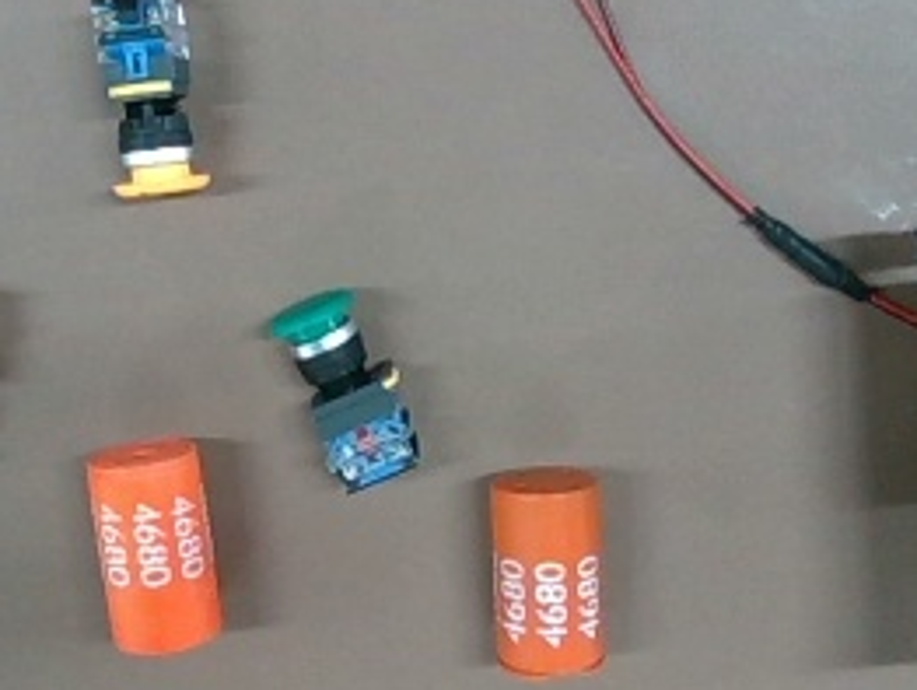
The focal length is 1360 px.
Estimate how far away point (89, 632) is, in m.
0.60
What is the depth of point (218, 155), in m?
0.56
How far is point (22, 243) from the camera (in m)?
0.57
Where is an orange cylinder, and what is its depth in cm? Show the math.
Position in the image: (148, 488)
Opposite edges: (98, 556), (212, 539)
Span in pixels = √((212 - 98)² + (556 - 539)²) = 115 px
Physical span ≈ 4.7 cm
Distance from the camera = focal length × physical span / span in pixels = 1360 × 4.7 / 115 = 55.6 cm
